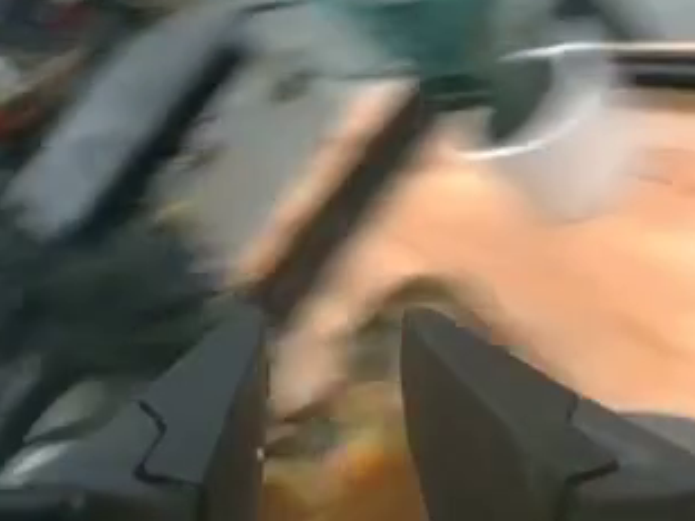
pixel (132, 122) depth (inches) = 36.8
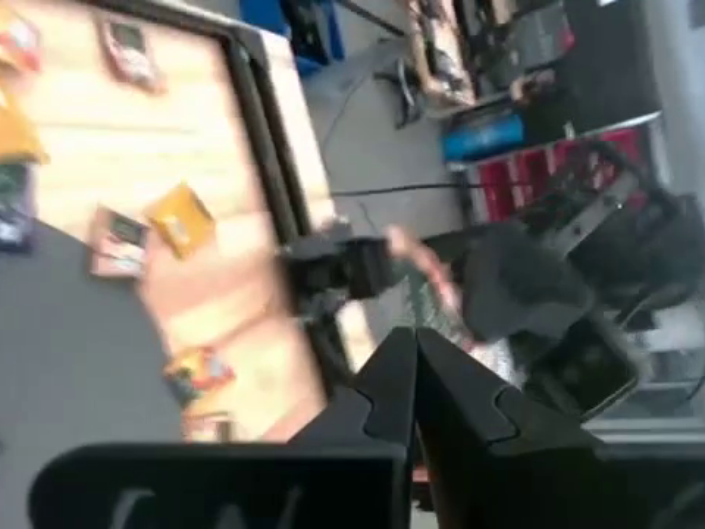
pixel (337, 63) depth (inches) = 96.3
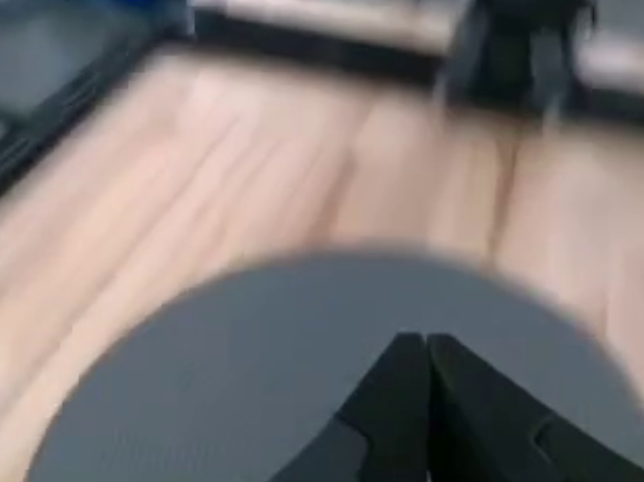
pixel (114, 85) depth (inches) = 27.0
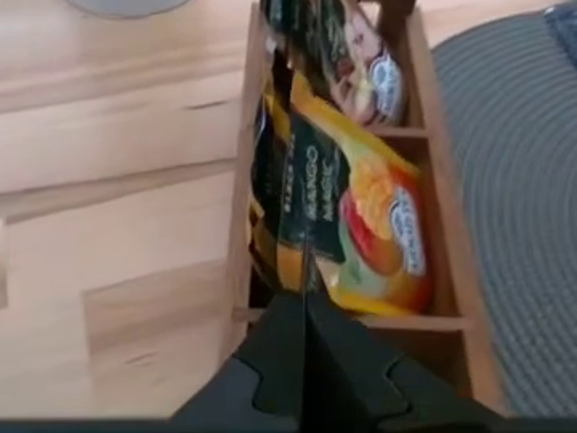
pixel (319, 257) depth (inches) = 5.7
